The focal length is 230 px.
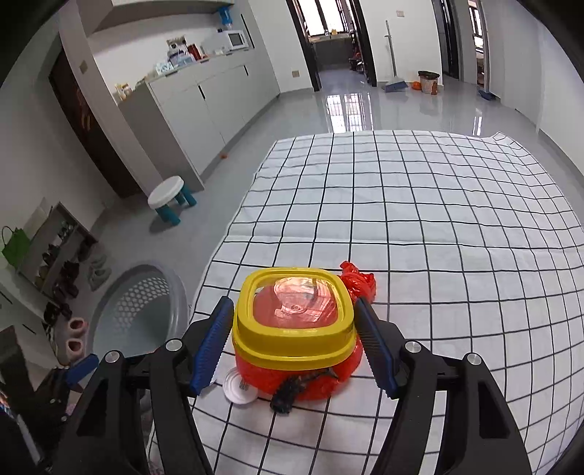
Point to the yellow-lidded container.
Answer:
(294, 325)

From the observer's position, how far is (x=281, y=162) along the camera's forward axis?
0.44m

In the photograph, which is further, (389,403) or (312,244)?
(312,244)

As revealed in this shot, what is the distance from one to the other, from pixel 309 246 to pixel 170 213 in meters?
1.16

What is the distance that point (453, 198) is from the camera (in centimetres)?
27.2

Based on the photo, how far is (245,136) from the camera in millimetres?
1816

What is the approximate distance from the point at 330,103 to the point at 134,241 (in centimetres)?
217.3

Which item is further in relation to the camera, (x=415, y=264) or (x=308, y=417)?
(x=415, y=264)

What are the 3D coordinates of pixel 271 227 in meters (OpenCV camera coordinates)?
(-0.031, -0.032, 0.324)

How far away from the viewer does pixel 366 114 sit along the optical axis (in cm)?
160.8

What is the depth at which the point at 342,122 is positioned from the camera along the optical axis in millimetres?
1567

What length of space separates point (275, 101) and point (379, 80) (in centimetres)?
137.3

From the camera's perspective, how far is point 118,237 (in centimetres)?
142.7

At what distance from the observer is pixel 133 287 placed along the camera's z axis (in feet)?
1.17

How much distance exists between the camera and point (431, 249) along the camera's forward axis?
0.23m

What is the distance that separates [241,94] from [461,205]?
2083 millimetres

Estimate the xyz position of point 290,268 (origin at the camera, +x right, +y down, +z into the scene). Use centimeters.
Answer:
(-0.2, 1.2, 14.0)

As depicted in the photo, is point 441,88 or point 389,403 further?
point 441,88
